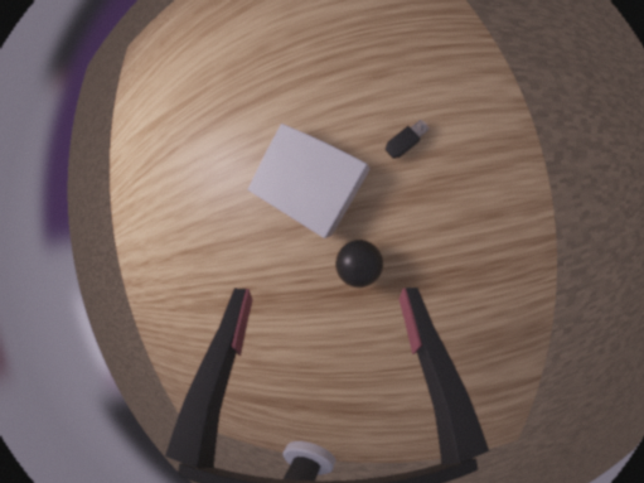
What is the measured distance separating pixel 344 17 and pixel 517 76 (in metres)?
1.07

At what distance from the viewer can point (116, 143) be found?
34.8 centimetres

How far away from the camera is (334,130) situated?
0.22 m

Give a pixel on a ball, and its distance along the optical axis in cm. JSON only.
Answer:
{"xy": [359, 264], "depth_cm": 18.3}

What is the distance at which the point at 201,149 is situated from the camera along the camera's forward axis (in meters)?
0.27

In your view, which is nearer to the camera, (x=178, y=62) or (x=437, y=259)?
(x=437, y=259)

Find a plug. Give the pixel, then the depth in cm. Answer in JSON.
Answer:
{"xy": [406, 139], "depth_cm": 18.7}

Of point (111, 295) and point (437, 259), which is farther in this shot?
point (111, 295)

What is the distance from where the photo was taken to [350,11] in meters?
0.19

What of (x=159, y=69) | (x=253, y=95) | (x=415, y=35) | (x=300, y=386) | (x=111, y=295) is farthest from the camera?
(x=111, y=295)

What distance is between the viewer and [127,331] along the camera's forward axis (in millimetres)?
1691

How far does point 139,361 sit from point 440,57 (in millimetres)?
2985

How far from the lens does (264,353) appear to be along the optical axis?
276mm

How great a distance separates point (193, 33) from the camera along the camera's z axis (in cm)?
25.9

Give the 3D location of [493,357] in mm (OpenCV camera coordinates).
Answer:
(194, 131, 191)

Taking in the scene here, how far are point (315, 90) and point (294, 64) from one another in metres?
0.05

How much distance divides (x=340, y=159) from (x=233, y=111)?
0.545ft

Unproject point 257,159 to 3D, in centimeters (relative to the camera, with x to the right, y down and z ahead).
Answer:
(-7.2, -9.2, 24.5)

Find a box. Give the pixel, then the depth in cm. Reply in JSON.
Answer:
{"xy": [308, 179], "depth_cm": 20.5}

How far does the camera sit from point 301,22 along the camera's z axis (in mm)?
207
